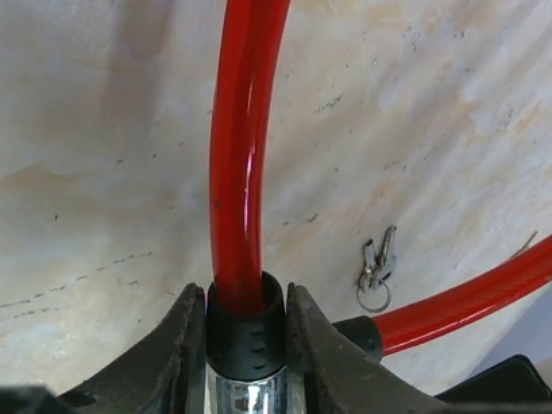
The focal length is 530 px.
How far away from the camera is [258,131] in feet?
0.371

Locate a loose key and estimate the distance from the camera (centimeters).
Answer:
(377, 271), 28.9 centimeters

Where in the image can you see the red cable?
(247, 107)

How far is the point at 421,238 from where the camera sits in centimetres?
30.3

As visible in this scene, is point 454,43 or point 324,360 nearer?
point 324,360

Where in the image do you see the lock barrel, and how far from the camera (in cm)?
[249, 406], 14.3 cm

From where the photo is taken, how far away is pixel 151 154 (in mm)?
143

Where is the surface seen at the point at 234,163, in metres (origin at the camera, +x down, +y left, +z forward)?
(-0.009, 0.009, 0.115)

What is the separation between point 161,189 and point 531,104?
21.8 cm

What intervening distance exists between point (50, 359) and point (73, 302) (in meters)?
0.025

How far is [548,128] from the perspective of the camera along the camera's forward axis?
1.063ft

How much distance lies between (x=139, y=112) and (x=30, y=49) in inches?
1.26

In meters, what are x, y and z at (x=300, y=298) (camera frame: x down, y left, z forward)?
(0.022, -0.006, 0.129)

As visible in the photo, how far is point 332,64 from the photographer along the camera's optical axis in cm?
16.8

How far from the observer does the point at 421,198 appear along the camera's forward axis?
0.892 ft

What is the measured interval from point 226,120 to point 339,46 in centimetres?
7.0

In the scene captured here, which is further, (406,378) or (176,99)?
(406,378)

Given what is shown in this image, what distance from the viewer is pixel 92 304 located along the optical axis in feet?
0.537

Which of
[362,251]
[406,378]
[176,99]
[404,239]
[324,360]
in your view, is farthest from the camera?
[406,378]

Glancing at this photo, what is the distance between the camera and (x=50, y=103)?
0.116m

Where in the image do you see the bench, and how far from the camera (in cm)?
[8, 107], 11.0 cm
